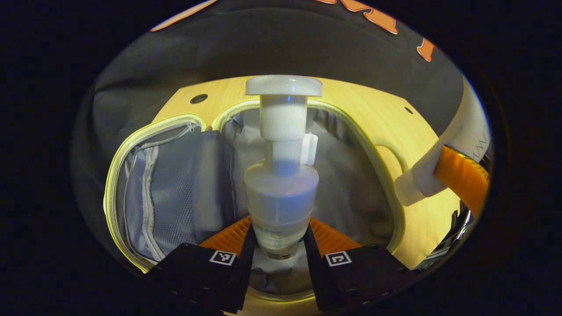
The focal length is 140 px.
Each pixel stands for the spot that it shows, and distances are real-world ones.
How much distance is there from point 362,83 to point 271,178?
625 millimetres

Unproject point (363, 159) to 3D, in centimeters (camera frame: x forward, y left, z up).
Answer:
(18.0, -12.1, 0.1)

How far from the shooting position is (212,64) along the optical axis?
12.12 inches

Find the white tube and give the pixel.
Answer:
(426, 171)

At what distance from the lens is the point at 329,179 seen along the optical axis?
7.83 inches

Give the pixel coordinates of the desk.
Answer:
(351, 98)

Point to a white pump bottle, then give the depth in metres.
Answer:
(281, 184), 0.078 metres

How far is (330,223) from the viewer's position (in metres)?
0.166

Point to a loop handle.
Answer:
(393, 149)

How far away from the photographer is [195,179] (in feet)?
0.430

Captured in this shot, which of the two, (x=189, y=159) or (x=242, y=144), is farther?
(x=242, y=144)

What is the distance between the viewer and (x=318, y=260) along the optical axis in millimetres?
65

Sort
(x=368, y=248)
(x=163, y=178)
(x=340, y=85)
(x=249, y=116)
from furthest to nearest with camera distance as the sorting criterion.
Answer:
(x=340, y=85) > (x=249, y=116) > (x=163, y=178) > (x=368, y=248)

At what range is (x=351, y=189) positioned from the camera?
0.185 m

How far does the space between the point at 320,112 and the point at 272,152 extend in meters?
0.191

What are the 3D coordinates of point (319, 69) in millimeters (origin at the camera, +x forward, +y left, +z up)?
(381, -136, 362)

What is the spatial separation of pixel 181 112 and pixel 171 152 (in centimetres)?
20.2

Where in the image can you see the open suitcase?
[131, 144]

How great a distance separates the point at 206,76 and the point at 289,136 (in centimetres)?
50.4

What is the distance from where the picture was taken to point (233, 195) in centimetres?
17.7

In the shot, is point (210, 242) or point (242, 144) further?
point (242, 144)

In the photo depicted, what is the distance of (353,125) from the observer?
0.633ft
